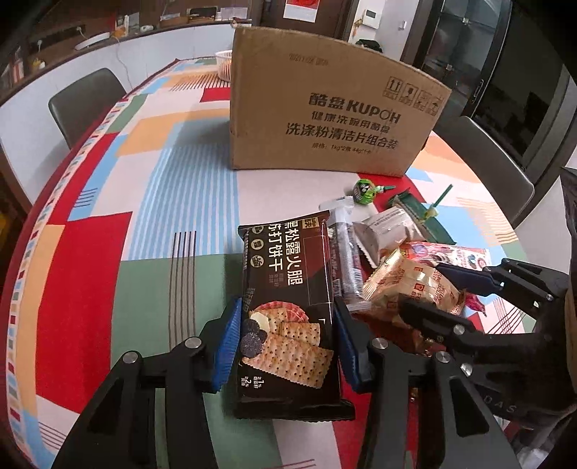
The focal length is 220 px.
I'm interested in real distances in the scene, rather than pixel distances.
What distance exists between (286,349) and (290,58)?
0.654ft

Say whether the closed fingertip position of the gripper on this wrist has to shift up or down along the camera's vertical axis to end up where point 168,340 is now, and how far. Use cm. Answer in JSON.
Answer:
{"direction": "down", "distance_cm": 2.9}

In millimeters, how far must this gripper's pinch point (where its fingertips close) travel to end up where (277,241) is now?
37

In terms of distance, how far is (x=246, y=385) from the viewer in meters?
0.093

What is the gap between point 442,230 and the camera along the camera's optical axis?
0.698ft

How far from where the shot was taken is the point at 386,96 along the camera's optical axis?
163mm

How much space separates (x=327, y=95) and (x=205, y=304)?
199 mm

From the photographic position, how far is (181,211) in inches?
7.30

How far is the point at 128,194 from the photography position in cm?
18.8

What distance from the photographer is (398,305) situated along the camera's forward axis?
0.132 m

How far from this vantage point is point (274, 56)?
0.125 meters

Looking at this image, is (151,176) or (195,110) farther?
(195,110)

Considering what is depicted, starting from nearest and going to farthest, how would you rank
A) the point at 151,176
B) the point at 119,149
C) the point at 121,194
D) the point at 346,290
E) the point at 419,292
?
the point at 419,292, the point at 346,290, the point at 121,194, the point at 151,176, the point at 119,149

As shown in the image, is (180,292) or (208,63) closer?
(180,292)

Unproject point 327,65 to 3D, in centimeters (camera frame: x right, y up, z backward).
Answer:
(3.4, 14.8, -13.6)

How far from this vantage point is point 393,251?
0.167m

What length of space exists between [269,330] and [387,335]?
9.7cm

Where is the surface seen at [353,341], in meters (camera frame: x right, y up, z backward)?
(0.027, -0.038, -0.079)

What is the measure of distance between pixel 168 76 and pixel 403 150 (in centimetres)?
71.4

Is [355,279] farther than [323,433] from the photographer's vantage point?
Yes

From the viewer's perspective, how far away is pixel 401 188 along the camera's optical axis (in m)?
0.259

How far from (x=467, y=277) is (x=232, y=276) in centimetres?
18.0

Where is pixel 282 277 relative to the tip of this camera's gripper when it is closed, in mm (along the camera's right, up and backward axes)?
(-2, 17, 12)

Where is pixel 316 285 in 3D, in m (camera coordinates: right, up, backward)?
(0.015, -0.021, -0.113)

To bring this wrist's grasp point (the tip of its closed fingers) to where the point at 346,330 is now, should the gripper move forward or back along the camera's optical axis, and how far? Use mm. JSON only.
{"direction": "back", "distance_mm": 42}

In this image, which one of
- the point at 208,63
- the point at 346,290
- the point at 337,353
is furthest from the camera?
the point at 208,63
